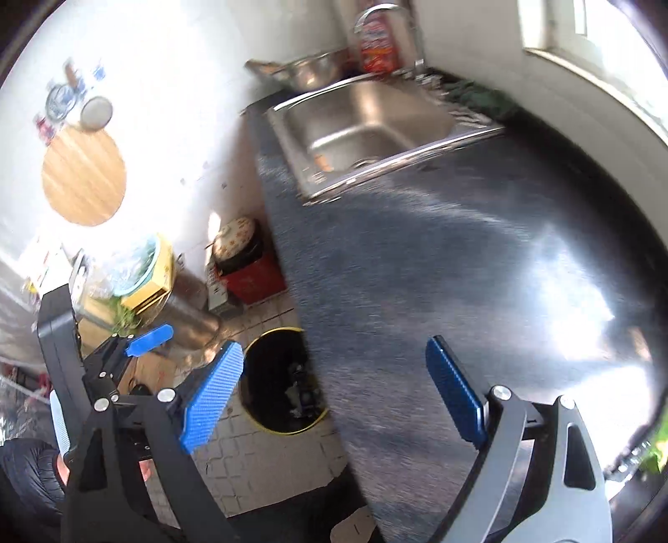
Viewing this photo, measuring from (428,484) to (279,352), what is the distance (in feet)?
1.812

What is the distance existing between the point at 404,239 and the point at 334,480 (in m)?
0.825

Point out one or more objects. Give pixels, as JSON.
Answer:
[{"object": "round wooden board", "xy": [84, 178]}]

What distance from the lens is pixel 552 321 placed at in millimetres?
196

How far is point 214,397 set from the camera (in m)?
0.083

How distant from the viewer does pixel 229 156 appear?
89.4cm

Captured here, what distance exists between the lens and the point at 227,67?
0.610m

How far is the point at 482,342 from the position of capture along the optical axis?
8.41 inches

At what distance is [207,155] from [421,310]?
99.1 cm

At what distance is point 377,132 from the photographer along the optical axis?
27.59 inches

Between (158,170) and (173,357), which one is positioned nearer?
(158,170)

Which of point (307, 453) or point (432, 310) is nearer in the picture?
point (432, 310)

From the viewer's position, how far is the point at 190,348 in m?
1.193

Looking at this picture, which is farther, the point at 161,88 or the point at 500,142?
the point at 161,88

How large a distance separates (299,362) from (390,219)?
0.571 m

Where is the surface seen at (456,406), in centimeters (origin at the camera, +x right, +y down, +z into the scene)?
(4.5, 5.0, 7.9)

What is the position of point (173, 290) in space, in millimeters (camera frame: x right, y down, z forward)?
(-710, 73, 959)

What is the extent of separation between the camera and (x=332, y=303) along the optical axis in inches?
10.97
